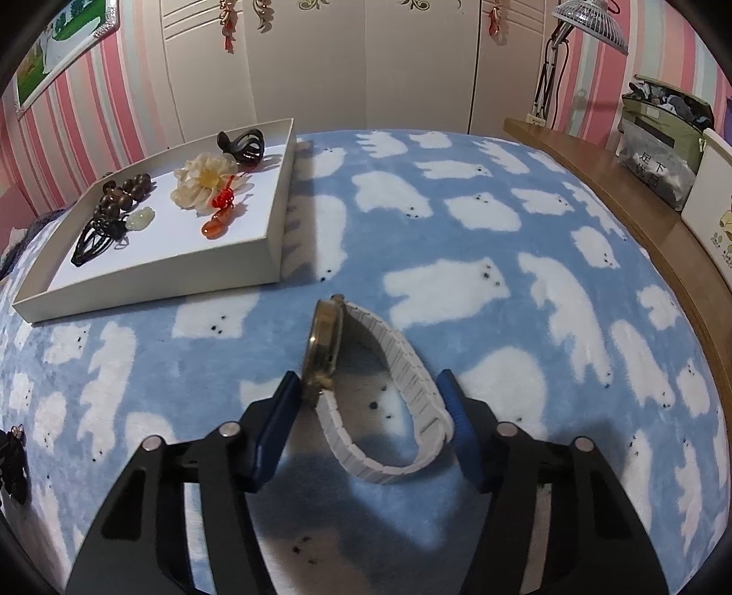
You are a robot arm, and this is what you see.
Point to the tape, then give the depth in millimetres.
I can't find the tape in this picture.

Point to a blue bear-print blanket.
(457, 228)

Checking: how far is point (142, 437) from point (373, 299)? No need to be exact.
Approximately 150 mm

